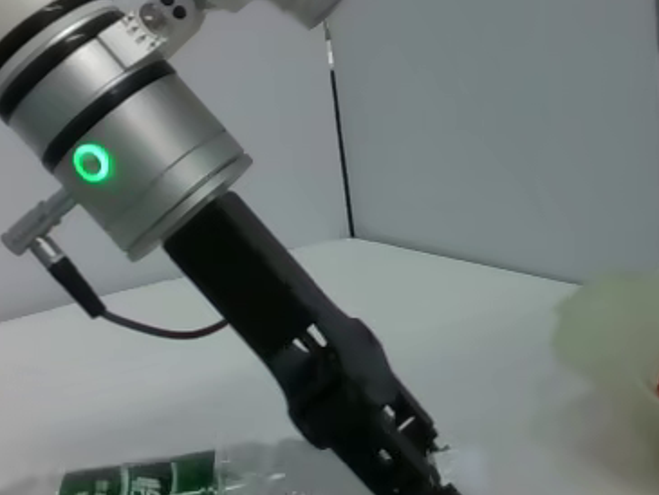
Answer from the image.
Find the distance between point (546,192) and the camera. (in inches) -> Its depth is about 30.5 inches.
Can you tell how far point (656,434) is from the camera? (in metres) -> The camera is 0.471 metres from point (656,434).
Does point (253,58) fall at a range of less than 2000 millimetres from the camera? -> yes
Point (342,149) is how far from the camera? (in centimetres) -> I'd estimate 102.0 centimetres.
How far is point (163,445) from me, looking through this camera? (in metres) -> Its depth is about 0.591 metres.
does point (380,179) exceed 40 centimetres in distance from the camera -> yes
